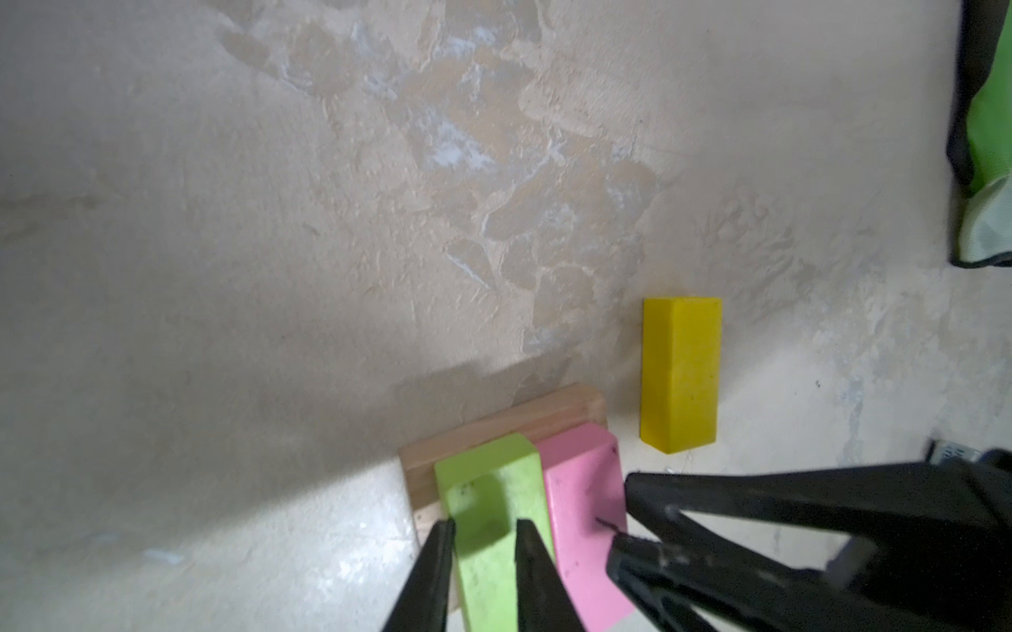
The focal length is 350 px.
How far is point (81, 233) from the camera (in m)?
0.087
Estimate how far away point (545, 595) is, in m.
0.065
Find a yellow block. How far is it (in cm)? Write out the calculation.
Position in the image: (680, 321)
Edges: (678, 450), (683, 297)
Apparent size = sqrt((683 - 678)^2 + (450 - 297)^2) = 153 px
Physical size: about 6.0 cm
Depth = focal length * physical size / apparent size = 350 * 6.0 / 153 = 13.7 cm
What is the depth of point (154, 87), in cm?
9.0
